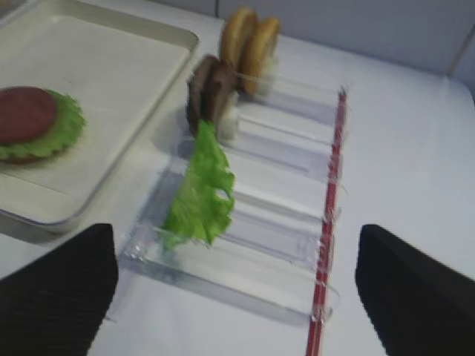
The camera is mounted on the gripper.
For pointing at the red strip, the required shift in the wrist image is down.
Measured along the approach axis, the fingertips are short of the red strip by 12.8 cm.
